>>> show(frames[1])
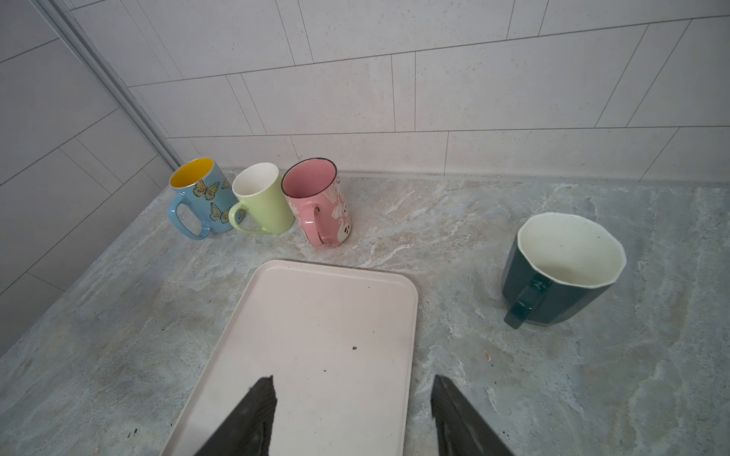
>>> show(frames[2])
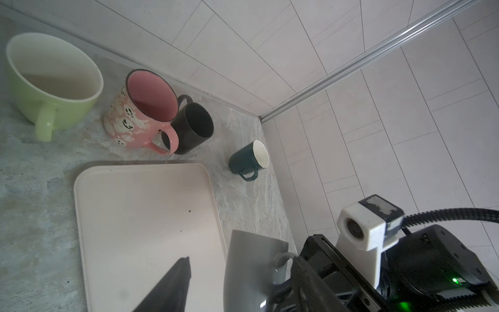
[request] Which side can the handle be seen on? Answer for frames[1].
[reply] right
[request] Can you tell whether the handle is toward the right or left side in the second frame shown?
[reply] left
